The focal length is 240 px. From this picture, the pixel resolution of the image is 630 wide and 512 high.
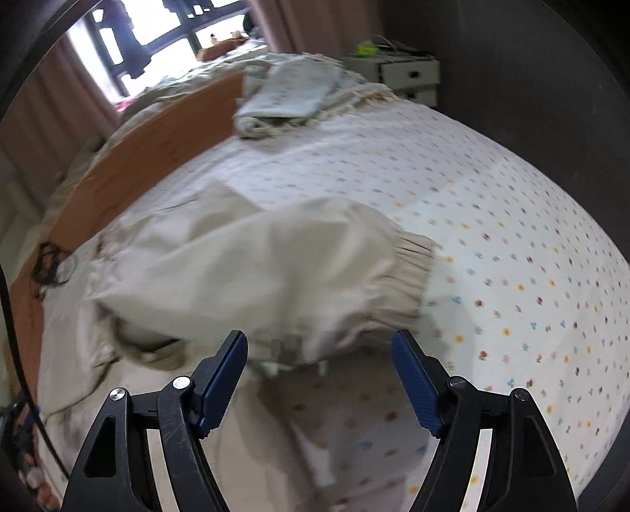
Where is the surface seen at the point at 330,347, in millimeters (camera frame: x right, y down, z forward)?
(8, 50, 153)

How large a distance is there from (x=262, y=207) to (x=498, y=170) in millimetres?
335

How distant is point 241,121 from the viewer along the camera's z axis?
411mm

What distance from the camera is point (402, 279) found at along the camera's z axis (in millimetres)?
162

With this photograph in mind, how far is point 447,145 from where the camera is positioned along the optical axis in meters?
0.298

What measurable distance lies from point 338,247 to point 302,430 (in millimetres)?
140

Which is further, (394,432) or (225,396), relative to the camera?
(394,432)

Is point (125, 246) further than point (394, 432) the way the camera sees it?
Yes

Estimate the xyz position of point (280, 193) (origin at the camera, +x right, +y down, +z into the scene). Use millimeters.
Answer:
(-49, -104, 310)

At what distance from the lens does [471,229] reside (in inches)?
8.30

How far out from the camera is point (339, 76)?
1.639 feet

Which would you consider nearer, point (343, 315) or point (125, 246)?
point (343, 315)

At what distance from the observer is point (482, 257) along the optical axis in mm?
192

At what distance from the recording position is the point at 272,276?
0.168m

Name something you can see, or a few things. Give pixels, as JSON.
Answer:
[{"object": "ribbed cuff", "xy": [409, 272]}]

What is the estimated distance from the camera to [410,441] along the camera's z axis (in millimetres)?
131

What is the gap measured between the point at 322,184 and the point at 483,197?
0.664ft

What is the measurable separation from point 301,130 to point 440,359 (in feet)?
1.385
